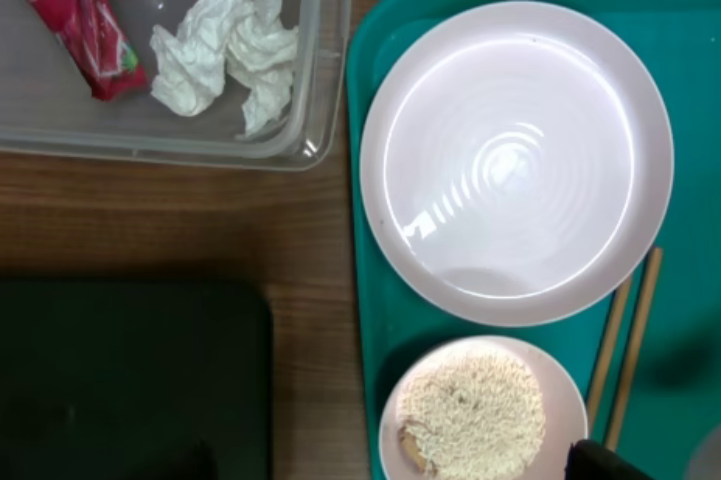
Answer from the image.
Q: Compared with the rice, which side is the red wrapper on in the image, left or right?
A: Left
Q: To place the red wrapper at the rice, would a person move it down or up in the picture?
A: Down
